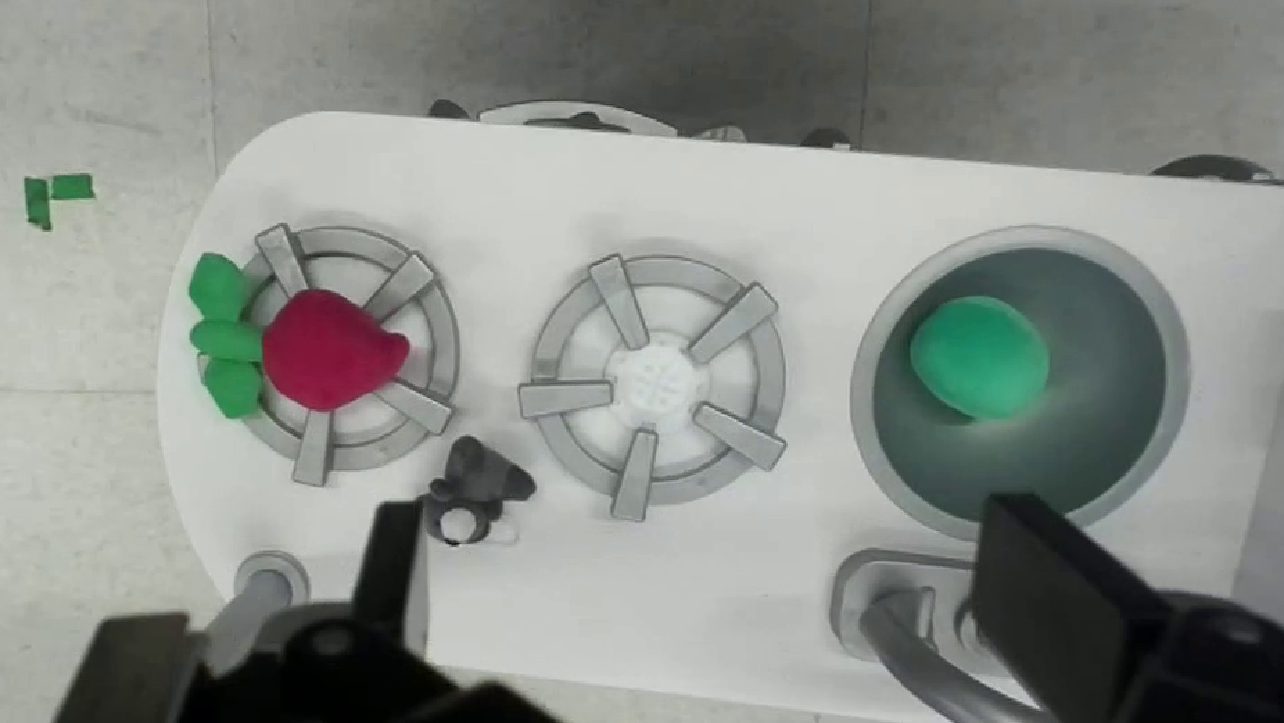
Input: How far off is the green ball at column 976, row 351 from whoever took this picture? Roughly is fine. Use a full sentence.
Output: Looking through the camera, the green ball at column 976, row 351 is about 54 cm away.
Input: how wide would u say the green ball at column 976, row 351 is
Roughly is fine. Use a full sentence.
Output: To grasp the green ball at column 976, row 351, the gripper must open about 7 cm.
